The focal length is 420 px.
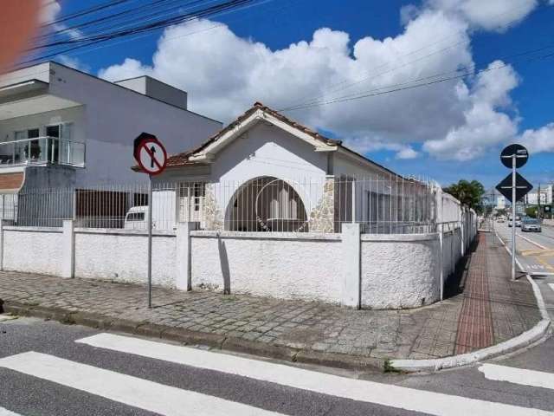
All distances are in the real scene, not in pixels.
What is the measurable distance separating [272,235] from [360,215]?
1.69 metres

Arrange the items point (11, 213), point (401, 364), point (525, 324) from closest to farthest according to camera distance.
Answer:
point (401, 364) → point (525, 324) → point (11, 213)

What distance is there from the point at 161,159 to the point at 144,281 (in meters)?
3.21

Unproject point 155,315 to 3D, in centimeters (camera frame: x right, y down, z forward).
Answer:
(-195, 172, 682)

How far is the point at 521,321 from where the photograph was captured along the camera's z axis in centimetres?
680

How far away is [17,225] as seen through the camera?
1234cm

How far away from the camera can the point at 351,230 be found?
7.23 meters

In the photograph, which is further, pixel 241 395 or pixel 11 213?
pixel 11 213

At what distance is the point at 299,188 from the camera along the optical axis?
10.1m

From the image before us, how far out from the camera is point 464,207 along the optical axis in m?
21.6

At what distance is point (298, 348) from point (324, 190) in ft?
16.2

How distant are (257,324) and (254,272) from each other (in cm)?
191

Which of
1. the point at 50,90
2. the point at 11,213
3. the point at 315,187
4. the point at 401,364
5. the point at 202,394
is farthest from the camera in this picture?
the point at 50,90

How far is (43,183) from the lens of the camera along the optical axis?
647 inches

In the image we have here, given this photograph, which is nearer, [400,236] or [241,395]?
[241,395]

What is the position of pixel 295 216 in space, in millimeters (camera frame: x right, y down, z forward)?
(484, 214, 11055)

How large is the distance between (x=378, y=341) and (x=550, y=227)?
6366 cm

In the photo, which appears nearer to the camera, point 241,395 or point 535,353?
point 241,395

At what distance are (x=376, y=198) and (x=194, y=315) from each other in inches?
153

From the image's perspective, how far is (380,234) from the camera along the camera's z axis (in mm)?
7234

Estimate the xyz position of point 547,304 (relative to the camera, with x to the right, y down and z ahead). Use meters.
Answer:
(5.26, 1.88, 8.26)

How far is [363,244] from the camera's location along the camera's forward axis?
23.8 ft

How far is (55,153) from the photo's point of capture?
19.1 meters
